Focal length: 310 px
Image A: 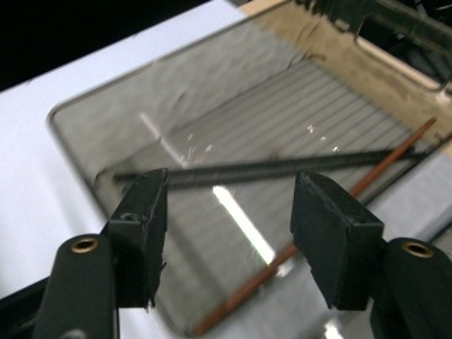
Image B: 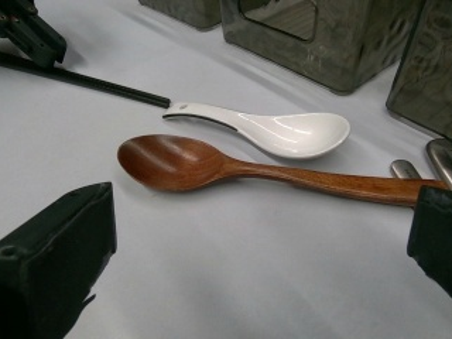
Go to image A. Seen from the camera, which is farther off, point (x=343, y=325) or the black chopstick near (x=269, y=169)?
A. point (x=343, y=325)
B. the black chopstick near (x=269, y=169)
B
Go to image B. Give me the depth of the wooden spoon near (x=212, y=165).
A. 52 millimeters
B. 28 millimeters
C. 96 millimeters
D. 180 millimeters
D
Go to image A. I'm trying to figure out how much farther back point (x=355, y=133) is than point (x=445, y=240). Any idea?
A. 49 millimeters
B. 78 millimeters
A
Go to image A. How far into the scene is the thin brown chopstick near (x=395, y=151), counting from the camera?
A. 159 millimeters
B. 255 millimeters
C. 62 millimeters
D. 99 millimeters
B
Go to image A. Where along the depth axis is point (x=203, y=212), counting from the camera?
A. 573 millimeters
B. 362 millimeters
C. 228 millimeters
C
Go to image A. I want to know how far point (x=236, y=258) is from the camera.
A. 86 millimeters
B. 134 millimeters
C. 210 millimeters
C
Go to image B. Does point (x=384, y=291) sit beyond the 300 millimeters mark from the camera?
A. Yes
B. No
B
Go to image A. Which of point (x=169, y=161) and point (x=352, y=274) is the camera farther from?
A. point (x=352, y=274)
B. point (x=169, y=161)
B
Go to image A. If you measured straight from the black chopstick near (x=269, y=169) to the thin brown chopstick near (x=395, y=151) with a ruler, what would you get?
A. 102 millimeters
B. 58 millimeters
A
